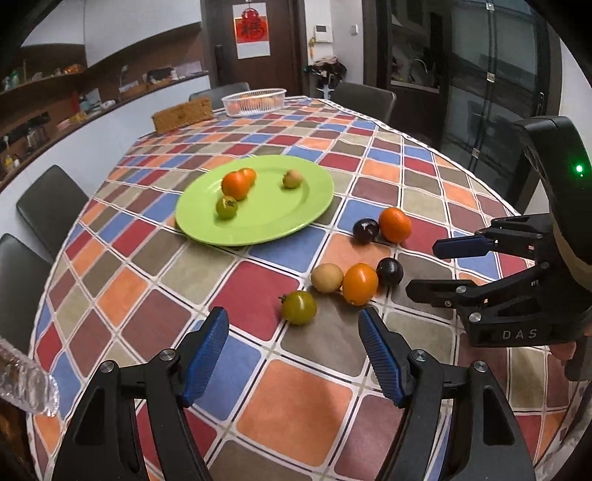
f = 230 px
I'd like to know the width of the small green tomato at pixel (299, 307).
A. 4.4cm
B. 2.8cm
B. 2.8cm
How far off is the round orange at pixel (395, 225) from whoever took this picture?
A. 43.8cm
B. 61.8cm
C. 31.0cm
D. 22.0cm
D. 22.0cm
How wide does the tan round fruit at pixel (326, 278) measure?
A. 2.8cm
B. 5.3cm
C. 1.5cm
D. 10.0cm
A. 2.8cm
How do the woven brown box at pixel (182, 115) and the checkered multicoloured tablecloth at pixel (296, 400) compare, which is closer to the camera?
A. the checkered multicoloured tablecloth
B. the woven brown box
A. the checkered multicoloured tablecloth
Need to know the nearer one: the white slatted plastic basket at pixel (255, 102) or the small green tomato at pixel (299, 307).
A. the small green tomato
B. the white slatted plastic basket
A. the small green tomato
